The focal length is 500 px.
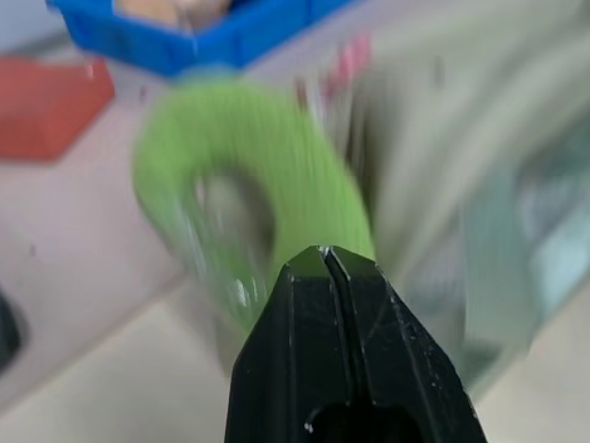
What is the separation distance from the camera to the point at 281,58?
521mm

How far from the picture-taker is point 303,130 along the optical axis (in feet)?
0.370

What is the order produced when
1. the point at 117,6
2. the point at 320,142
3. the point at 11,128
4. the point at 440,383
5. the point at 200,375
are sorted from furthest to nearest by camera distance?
the point at 117,6, the point at 11,128, the point at 200,375, the point at 320,142, the point at 440,383

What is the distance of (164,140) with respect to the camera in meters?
0.125

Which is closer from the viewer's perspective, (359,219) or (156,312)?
(359,219)

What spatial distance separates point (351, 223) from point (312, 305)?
0.046 metres

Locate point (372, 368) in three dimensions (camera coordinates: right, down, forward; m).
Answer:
(0.010, 0.018, 0.061)

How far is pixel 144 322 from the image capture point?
0.917 ft

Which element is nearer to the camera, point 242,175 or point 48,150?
point 242,175

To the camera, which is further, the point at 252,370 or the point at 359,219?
the point at 359,219

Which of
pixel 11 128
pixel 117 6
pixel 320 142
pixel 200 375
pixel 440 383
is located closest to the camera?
pixel 440 383

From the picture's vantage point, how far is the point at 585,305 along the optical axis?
267 millimetres

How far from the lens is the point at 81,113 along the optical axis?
43.5 centimetres

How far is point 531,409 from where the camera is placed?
0.225 meters

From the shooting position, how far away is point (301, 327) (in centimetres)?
6.6

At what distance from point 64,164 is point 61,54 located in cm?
22.5

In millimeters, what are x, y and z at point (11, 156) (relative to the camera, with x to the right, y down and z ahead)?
(-235, -54, 406)

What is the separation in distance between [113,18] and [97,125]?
4.39 inches

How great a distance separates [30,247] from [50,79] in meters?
0.180

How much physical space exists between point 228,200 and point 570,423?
0.637 ft

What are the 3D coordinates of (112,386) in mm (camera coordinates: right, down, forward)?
(-94, 85, 250)

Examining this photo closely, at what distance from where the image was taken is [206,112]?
0.399ft

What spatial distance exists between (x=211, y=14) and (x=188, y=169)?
19.15 inches
